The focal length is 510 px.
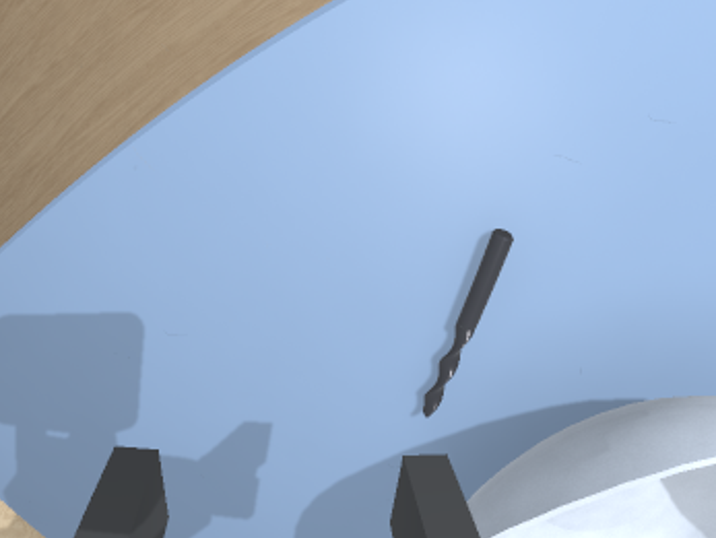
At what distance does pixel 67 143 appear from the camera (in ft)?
2.69

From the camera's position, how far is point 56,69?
2.448 feet

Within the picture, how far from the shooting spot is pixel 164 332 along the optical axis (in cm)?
18.2

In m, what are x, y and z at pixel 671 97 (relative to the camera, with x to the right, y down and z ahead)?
(0.089, -0.048, 0.121)

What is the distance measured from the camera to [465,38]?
12.1cm

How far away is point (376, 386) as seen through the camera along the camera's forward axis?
18.3 centimetres

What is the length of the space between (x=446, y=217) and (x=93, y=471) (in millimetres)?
234

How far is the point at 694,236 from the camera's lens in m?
0.14

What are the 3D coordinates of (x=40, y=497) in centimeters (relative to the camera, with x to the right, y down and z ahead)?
(-21.3, 15.7, 27.6)

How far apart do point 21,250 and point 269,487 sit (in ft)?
0.51

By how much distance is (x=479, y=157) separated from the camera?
0.14 meters

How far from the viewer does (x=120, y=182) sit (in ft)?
0.50

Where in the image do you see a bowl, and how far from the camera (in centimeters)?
[675,526], 20.1 centimeters
